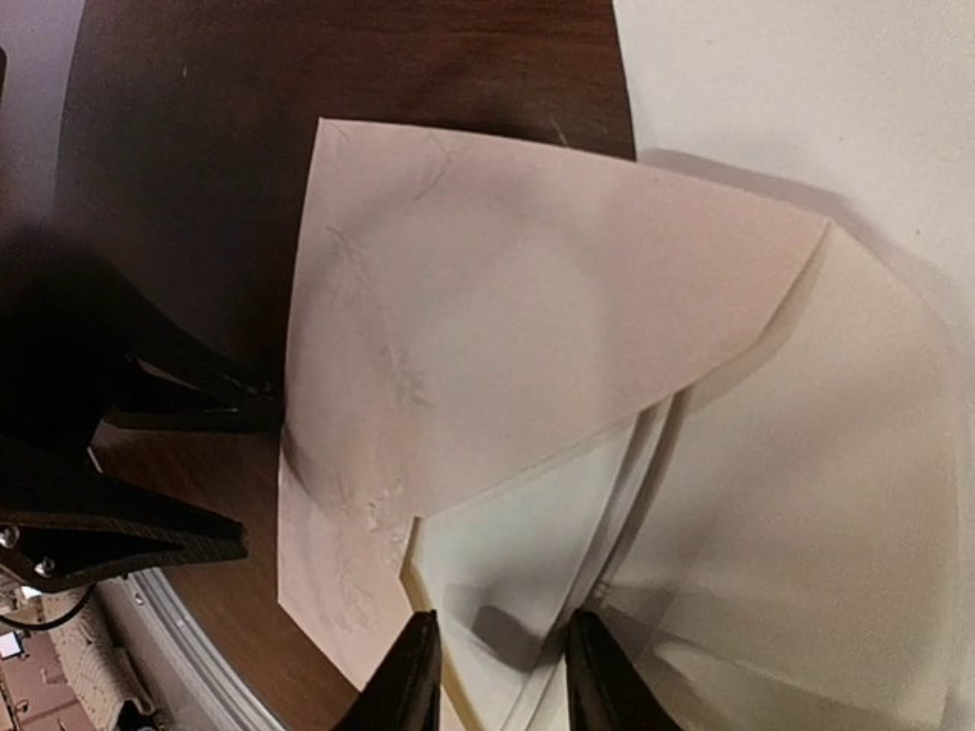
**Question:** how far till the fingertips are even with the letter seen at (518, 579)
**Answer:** 0.7 centimeters

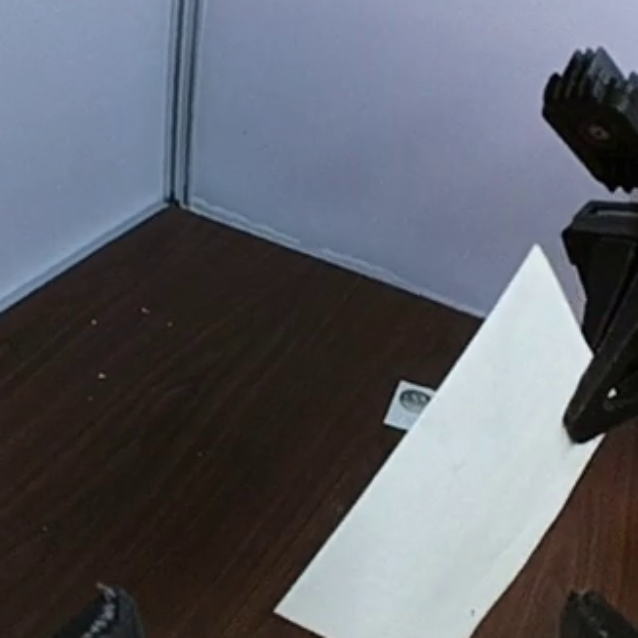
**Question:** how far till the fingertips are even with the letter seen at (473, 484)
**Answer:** 8.8 centimeters

